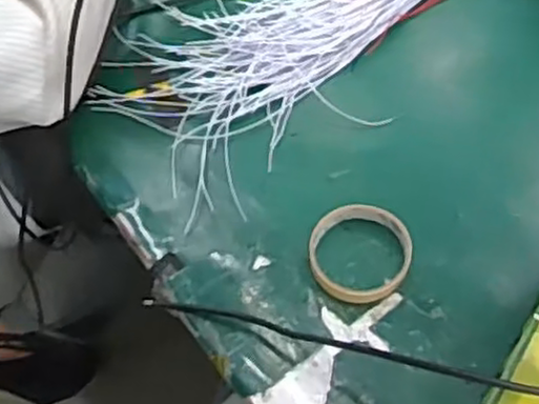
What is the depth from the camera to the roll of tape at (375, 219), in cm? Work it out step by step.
Edges: (307, 254), (412, 254)
True size across the view ≈ 8.8 cm
Size in pixels = 412 − 307 = 105 px
Focal length ≈ 740 px
Depth = focal length × true size ÷ size in pixels = 740 × 8.8 ÷ 105 = 62.0 cm
